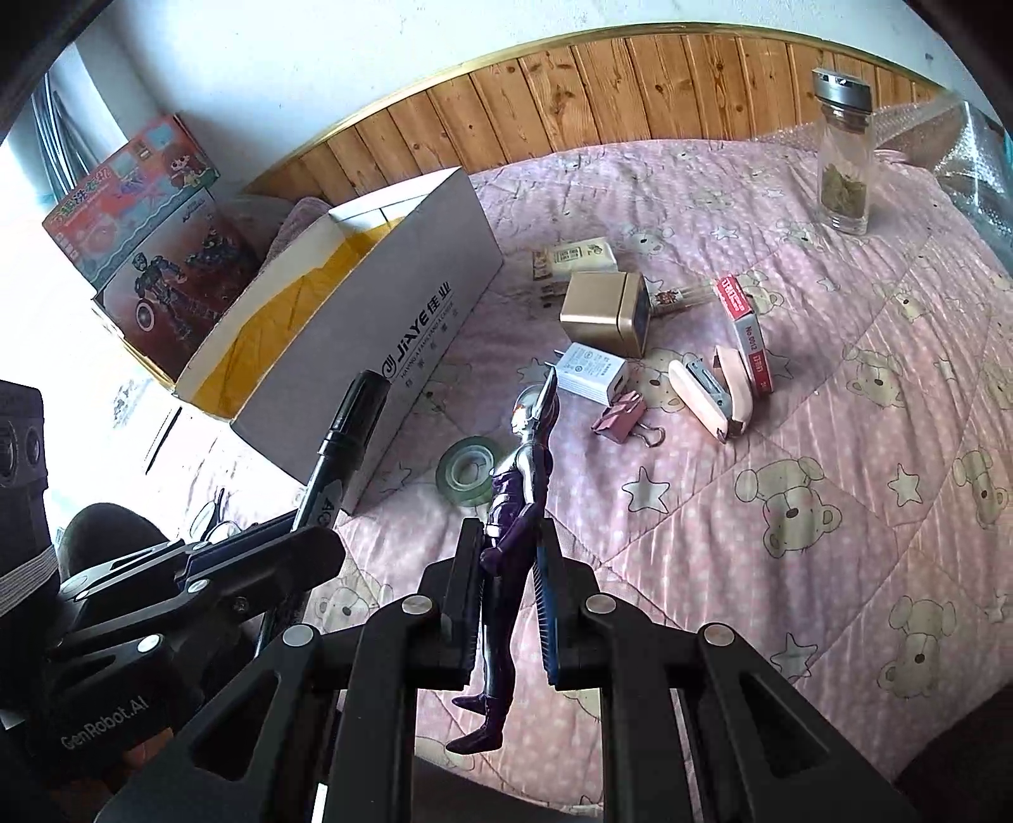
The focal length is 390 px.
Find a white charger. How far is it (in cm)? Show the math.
Position in the image: (592, 371)
Endpoints: (558, 361), (623, 386)
Apparent size = √((623 − 558)² + (386 − 361)²) = 70 px
True size ≈ 4.7 cm
Depth = focal length × true size / apparent size = 390 × 4.7 / 70 = 26.2 cm
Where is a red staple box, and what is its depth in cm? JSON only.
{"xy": [746, 330], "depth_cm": 17.9}
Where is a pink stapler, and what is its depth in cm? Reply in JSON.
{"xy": [713, 393], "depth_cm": 21.1}
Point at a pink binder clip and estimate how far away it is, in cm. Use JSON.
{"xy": [618, 415], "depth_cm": 23.4}
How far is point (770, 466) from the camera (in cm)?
18.9
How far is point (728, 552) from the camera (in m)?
0.17
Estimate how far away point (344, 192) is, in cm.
73.4
